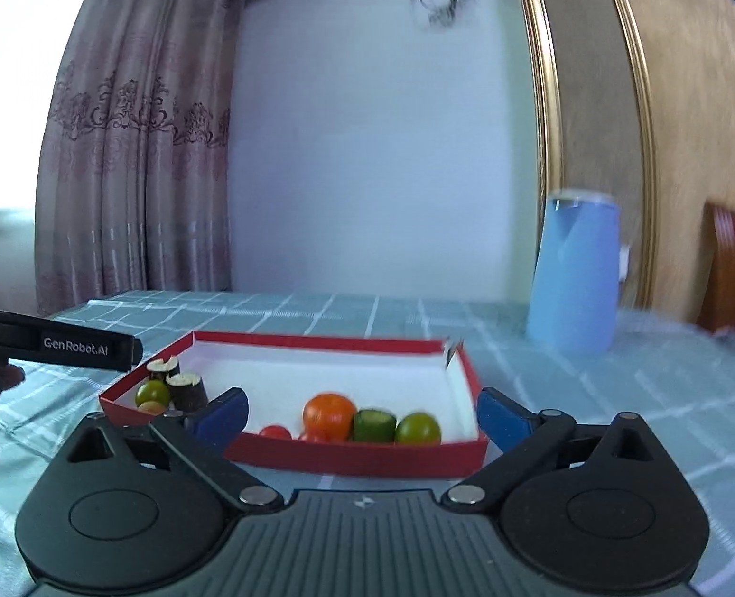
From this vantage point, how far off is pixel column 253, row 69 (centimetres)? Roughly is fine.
126 cm.

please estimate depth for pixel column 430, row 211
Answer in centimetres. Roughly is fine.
115 cm.

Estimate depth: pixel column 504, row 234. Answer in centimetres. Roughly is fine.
108 cm.

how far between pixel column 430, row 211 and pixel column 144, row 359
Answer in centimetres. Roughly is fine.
99 cm.

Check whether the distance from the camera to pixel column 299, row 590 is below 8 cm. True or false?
True.

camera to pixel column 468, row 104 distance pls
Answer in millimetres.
1036 mm.

